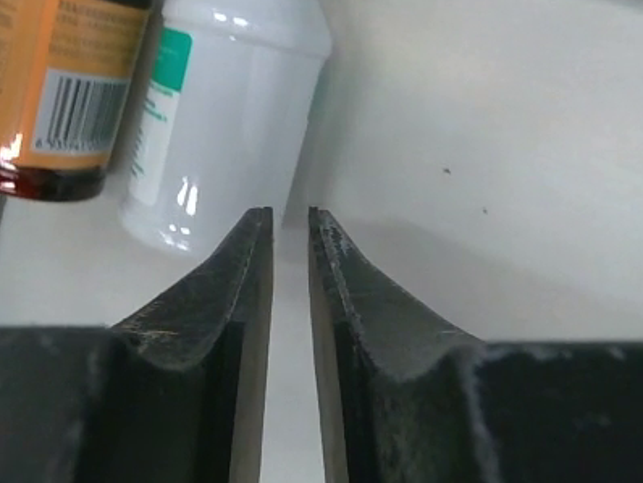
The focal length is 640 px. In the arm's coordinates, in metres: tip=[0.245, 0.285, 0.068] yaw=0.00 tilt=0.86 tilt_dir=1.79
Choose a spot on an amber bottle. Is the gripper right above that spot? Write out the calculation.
Amber bottle: at (67, 4)
Going straight down, the gripper lands at: (325, 200)
Offset right in the image: about -0.058 m
Offset up in the image: about 0.053 m
Image right, in the arm's axes = (cos(yaw), sin(yaw)) = (cos(0.00), sin(0.00)) = (1.000, 0.000)
Image up, in the arm's axes = (-sin(yaw), cos(yaw)) = (0.000, 1.000)
Move = offset right * image right + offset up * image up = -0.058 * (1.000, 0.000) + 0.053 * (0.000, 1.000) = (-0.058, 0.053) m
Target = tip + move = (0.245, 0.285) + (-0.058, 0.053) = (0.187, 0.338) m
Distance to move = sqrt((-0.058)^2 + 0.053^2) = 0.079 m
Lined up (within 0.02 m)? 0.079 >= 0.02, so no
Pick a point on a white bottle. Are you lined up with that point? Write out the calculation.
White bottle: at (246, 39)
Going straight down, the gripper lands at: (325, 200)
Offset right in the image: about -0.011 m
Offset up in the image: about 0.043 m
Image right, in the arm's axes = (cos(yaw), sin(yaw)) = (cos(0.00), sin(0.00)) = (1.000, 0.000)
Image up, in the arm's axes = (-sin(yaw), cos(yaw)) = (0.000, 1.000)
Move = offset right * image right + offset up * image up = -0.011 * (1.000, 0.000) + 0.043 * (0.000, 1.000) = (-0.011, 0.043) m
Target = tip + move = (0.245, 0.285) + (-0.011, 0.043) = (0.234, 0.328) m
Distance to move = sqrt((-0.011)^2 + 0.043^2) = 0.044 m
Lined up (within 0.02 m)? 0.044 >= 0.02, so no
